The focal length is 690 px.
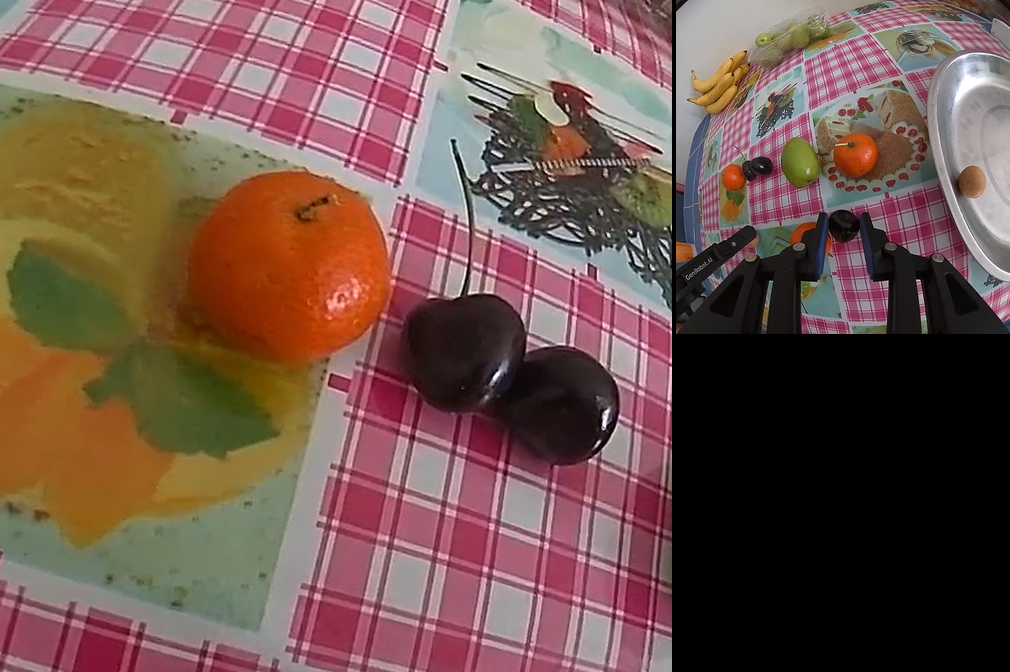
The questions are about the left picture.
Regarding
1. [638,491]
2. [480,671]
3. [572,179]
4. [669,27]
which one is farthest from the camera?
[669,27]

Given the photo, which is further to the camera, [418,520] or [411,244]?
[411,244]

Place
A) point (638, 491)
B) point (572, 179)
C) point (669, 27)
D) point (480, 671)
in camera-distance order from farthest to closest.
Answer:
point (669, 27) > point (572, 179) > point (638, 491) > point (480, 671)

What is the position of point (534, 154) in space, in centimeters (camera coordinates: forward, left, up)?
(21.1, -6.2, 6.1)

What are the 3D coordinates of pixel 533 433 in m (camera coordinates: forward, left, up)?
(0.151, -0.045, -0.021)

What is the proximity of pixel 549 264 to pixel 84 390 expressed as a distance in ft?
0.422

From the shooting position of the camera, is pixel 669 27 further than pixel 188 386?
Yes

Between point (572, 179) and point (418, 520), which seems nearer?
point (418, 520)

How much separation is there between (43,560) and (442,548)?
8.4 centimetres

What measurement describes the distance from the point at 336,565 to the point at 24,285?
9.2 centimetres

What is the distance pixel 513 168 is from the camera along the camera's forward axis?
0.204 m

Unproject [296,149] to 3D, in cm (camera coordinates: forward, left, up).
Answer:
(18.0, 1.0, 5.1)

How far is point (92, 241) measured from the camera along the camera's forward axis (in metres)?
0.151

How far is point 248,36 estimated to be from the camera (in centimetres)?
19.6

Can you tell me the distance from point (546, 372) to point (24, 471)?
0.366 ft

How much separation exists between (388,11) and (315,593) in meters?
0.190

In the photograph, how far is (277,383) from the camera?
0.490ft

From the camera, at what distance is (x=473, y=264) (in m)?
0.181

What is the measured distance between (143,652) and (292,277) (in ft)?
0.250

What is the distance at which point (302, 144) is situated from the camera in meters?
0.182

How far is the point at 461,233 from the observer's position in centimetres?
18.5

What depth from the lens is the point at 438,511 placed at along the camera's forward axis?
0.483 feet

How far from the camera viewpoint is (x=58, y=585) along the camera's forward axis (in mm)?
117
